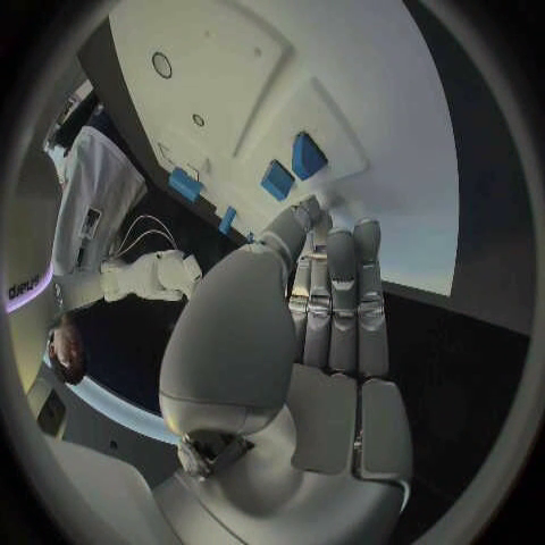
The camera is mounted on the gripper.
Question: Tell which is farther away: the spot at (291, 192) or the spot at (258, 185). Return JSON.
Answer: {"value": "spot at (258, 185)"}

Question: What's the 3D distance the spot at (291, 192) to the spot at (239, 106), in cm? Return JSON.
Answer: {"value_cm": 7.6}

Question: How far into the scene is the spot at (239, 106), counting from the camera, in cm? Return JSON.
Answer: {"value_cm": 7.6}

